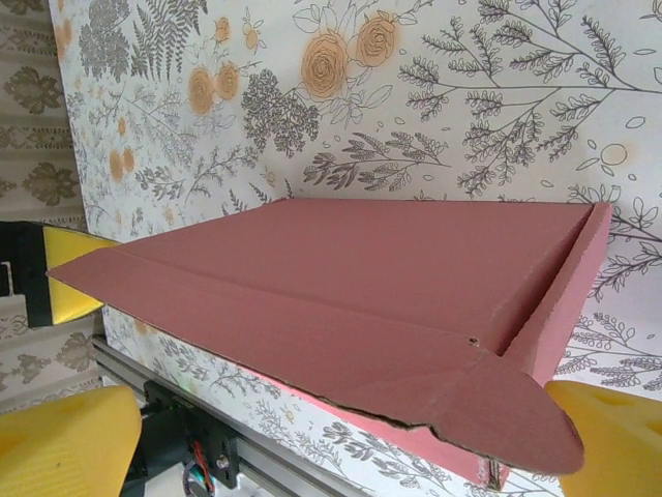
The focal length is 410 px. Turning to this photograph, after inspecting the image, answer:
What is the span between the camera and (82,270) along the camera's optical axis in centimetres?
18.3

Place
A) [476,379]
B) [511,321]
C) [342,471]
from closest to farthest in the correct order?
[476,379] → [511,321] → [342,471]

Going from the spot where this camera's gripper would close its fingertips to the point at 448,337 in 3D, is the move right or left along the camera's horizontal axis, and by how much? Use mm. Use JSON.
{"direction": "right", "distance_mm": 23}

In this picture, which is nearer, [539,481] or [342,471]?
[539,481]

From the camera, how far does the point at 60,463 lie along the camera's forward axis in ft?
0.224

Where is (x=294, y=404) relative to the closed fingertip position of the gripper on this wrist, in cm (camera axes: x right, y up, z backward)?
(-3.5, -9.8, -25.1)

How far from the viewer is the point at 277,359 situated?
9.0 centimetres

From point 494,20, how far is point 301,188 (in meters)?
0.158

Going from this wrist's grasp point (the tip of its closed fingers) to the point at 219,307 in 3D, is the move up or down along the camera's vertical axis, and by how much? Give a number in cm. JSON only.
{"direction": "up", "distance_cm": 1.8}

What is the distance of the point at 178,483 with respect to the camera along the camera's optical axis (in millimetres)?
553

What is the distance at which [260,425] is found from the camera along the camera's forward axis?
38.5cm

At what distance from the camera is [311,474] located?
34.5cm

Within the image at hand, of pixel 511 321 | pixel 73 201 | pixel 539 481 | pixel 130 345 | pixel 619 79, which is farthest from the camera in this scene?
pixel 73 201

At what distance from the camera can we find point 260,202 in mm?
327

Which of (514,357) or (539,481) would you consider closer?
(514,357)

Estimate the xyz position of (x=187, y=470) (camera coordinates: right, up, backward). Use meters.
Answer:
(-0.180, -0.274, -0.492)

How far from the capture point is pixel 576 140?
0.175 metres

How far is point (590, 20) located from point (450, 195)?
9.5 centimetres

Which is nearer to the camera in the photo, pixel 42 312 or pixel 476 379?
pixel 476 379

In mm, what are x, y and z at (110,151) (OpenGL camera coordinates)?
(-283, 122, -507)

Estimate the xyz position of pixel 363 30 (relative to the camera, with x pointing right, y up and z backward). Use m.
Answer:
(0.017, 0.128, -0.236)

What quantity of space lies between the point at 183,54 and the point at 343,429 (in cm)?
34.9

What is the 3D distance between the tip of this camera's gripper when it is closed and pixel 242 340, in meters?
0.028

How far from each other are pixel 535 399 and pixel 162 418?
0.487 meters

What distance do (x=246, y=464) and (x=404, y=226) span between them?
353mm

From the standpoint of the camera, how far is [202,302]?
0.409ft
